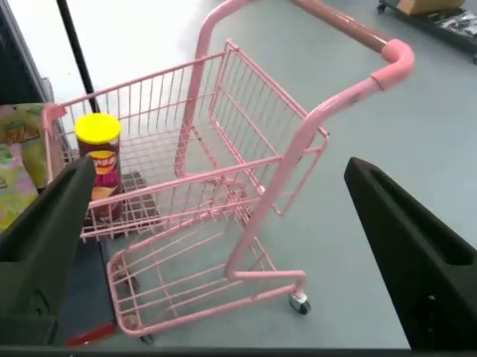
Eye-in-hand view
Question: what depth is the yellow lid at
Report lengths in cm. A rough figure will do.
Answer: 49 centimetres.

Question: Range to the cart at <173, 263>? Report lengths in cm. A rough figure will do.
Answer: 120 centimetres.

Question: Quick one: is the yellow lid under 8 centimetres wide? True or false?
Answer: True.

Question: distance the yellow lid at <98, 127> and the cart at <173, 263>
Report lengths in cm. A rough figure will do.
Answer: 81 centimetres.

